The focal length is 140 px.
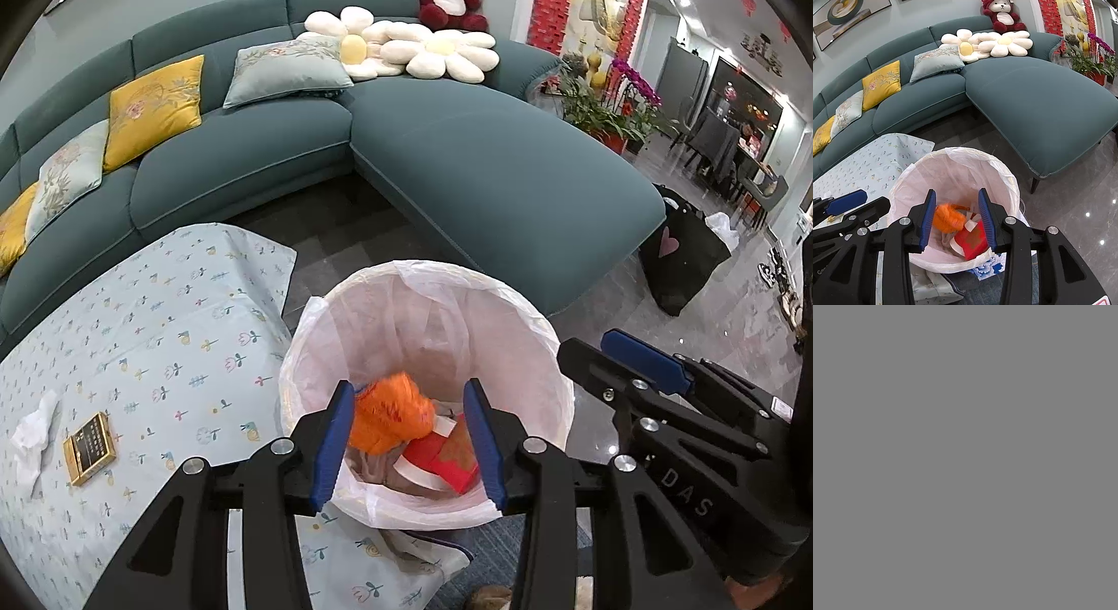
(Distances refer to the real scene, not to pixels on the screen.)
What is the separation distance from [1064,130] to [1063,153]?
2.99 inches

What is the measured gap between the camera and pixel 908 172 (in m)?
0.302

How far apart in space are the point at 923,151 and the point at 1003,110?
14.07 inches

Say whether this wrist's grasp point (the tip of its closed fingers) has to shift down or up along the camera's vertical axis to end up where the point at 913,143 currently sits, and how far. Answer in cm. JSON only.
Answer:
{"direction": "up", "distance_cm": 7.8}

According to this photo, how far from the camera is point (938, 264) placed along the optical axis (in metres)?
0.161

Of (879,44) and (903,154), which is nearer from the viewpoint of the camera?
(903,154)

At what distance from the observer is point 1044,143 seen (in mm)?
392

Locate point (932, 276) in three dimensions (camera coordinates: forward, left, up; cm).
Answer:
(20.8, 6.2, -25.1)

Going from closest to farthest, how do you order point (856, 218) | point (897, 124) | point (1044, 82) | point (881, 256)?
1. point (856, 218)
2. point (881, 256)
3. point (1044, 82)
4. point (897, 124)

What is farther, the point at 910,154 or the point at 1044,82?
the point at 1044,82

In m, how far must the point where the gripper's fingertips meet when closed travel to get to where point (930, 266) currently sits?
0.133

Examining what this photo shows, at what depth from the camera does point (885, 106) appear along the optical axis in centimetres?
89.0

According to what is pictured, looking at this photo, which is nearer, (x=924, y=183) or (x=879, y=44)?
(x=924, y=183)

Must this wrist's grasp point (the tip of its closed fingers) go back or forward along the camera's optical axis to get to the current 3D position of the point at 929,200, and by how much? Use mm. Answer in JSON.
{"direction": "back", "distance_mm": 22}

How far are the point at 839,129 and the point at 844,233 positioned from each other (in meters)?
1.309

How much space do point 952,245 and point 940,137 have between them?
90.5 cm

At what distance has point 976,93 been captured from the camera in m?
0.730

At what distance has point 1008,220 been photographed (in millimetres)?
77

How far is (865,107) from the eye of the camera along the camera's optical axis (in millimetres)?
986

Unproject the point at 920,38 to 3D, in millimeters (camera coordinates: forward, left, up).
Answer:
(1080, 429, 1150)

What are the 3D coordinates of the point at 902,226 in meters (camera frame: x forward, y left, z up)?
(0.071, 0.036, -0.043)

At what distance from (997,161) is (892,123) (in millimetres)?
820

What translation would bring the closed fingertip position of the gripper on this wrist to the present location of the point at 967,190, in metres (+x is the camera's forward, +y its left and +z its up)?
(0.270, -0.013, -0.067)

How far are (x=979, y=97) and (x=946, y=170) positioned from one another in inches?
19.37

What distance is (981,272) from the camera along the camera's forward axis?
31.7 cm

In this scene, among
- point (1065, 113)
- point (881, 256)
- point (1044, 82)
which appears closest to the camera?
point (881, 256)

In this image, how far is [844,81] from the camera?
1.005 metres
